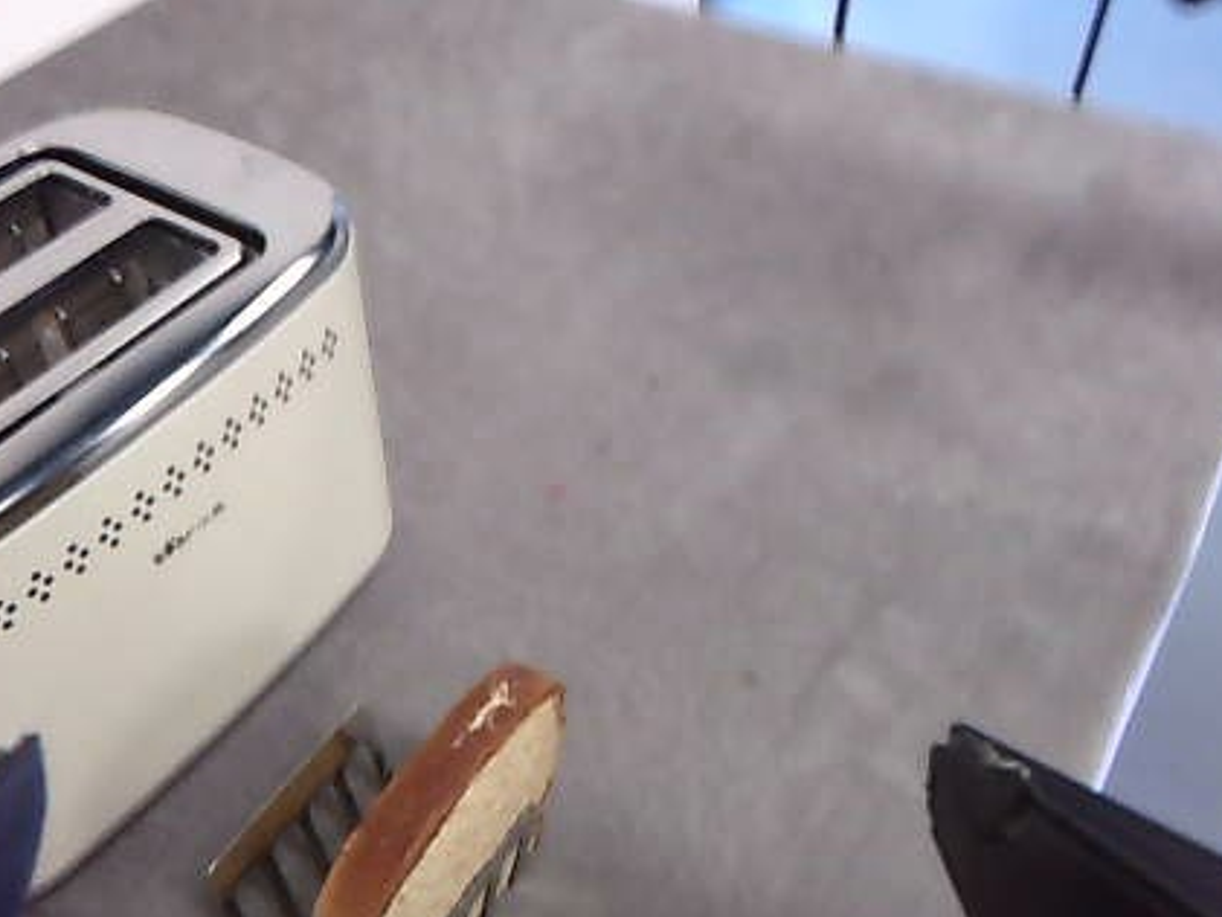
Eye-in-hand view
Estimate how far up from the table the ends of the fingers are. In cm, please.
32.3 cm
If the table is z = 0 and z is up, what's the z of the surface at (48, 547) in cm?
15.3 cm
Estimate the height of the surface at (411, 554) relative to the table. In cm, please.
0.0 cm
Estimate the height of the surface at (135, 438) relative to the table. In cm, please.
16.8 cm
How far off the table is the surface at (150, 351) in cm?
17.8 cm
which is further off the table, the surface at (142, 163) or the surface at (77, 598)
the surface at (142, 163)
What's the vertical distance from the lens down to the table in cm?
43.8 cm
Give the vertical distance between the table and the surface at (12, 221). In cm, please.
16.3 cm
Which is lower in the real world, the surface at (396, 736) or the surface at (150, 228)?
the surface at (396, 736)
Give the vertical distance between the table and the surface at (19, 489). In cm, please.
17.6 cm
